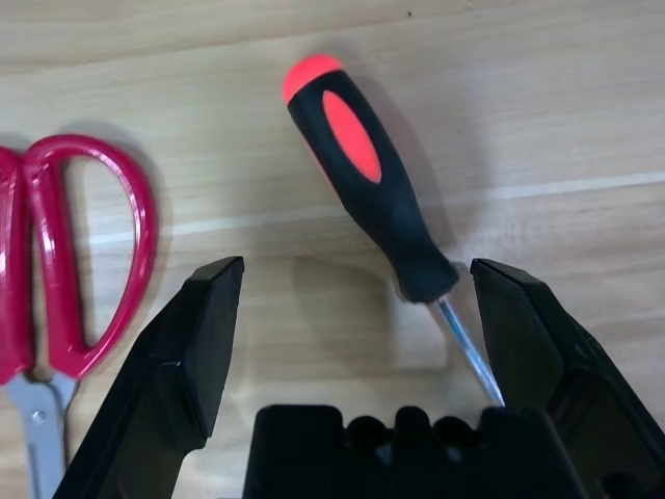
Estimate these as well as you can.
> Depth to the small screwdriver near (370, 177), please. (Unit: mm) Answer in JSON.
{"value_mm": 124}
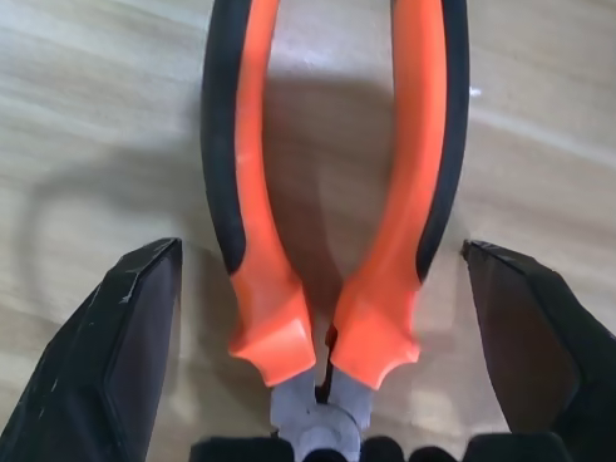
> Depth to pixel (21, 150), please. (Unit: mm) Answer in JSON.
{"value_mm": 114}
